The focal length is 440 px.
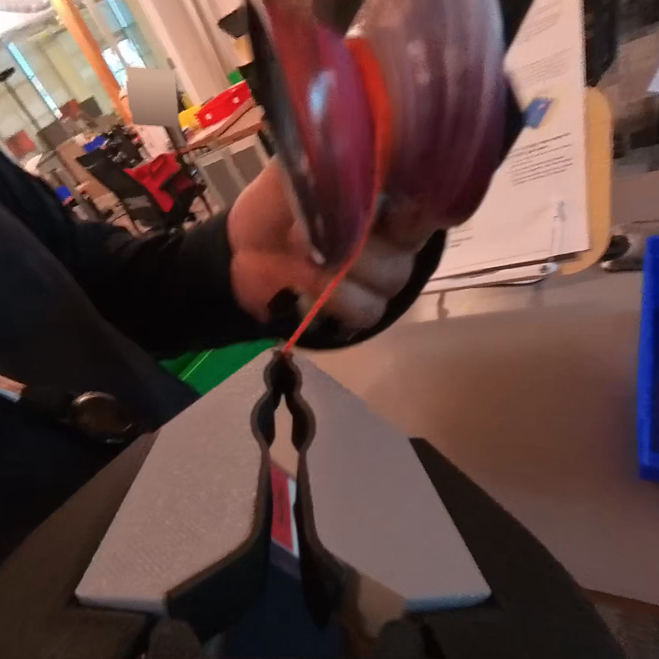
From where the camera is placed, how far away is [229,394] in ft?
0.348

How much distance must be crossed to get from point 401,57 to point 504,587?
0.305 feet

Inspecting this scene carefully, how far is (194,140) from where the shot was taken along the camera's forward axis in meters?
3.086

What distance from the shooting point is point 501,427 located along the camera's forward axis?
0.560m

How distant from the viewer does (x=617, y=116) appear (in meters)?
2.806

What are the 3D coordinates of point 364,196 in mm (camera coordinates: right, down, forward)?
(6, -25, 93)

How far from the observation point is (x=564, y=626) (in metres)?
0.059

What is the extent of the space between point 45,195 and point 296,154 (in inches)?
14.49

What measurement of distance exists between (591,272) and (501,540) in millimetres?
758

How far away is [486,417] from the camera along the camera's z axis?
1.907 ft

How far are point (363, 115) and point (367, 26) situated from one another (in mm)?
18

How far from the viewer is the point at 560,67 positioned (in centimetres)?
67.1

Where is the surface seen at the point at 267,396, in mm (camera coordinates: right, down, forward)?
(-16, 17, 108)

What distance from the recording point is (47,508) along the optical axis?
7.39 inches

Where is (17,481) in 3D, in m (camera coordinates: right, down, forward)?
(-0.149, 0.072, 0.185)

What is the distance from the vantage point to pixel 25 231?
28.0 centimetres
